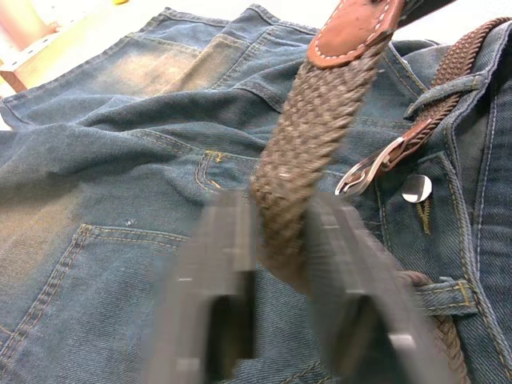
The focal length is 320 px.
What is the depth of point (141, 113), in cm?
30.7
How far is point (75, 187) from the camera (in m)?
0.28
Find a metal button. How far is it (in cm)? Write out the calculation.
Pixel: (417, 188)
Edges: (402, 189), (431, 189)
Size in the image = 431 - 402 = 29 px
Physical size ~ 1.6 cm
Depth = focal length * physical size / size in the image = 320 * 1.6 / 29 = 17.7 cm
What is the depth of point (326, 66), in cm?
11.7
